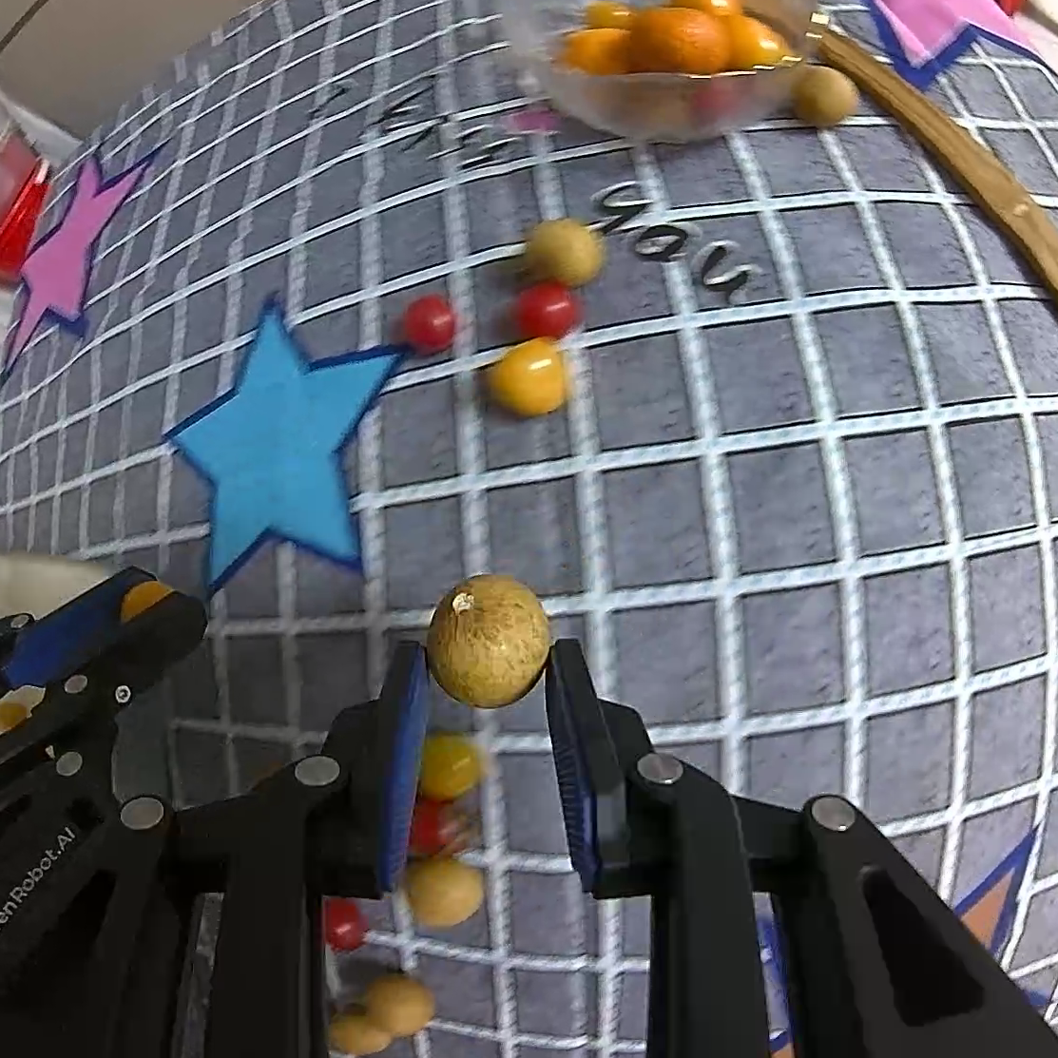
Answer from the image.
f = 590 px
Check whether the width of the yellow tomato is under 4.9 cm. yes
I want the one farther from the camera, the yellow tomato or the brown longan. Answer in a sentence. Between the yellow tomato and the brown longan, the greater distance from the camera belongs to the yellow tomato.
